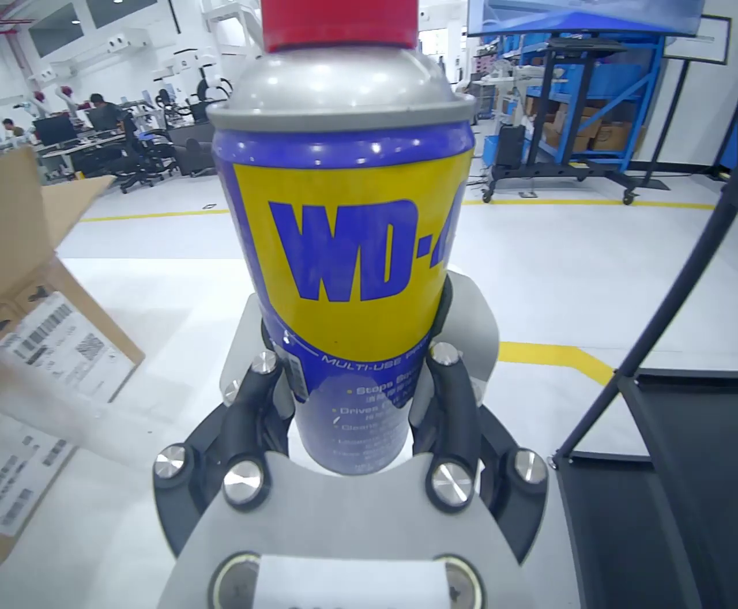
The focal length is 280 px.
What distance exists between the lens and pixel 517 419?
812mm

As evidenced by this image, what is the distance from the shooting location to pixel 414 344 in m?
0.087

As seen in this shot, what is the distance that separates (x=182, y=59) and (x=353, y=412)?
5.503m

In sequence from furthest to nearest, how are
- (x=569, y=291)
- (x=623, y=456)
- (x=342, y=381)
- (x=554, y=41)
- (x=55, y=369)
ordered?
(x=554, y=41) → (x=569, y=291) → (x=623, y=456) → (x=55, y=369) → (x=342, y=381)

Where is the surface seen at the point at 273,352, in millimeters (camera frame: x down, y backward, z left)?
(20, -92, 28)

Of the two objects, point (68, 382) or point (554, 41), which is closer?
point (68, 382)

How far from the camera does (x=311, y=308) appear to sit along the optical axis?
71 millimetres

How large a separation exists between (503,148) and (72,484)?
8.387 feet

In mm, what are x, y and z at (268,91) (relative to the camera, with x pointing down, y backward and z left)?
(-40, -53, 17)

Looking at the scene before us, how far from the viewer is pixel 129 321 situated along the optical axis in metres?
0.422

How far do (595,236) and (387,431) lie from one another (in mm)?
2006

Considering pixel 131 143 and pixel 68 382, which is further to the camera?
pixel 131 143

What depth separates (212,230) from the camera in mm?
2217

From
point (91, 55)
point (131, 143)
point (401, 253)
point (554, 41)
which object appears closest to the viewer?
point (401, 253)

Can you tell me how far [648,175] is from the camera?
6.473 feet

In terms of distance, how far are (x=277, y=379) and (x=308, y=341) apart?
0.78 inches

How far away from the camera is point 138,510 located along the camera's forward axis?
0.716 feet

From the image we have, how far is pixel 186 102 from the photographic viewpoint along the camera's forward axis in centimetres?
366.3

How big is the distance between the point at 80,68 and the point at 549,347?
25.286 ft

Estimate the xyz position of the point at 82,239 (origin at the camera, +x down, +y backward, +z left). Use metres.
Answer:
(-0.484, -2.444, 2.561)

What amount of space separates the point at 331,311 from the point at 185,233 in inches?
102.50

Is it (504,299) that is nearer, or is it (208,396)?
(208,396)

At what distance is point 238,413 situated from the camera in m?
0.072
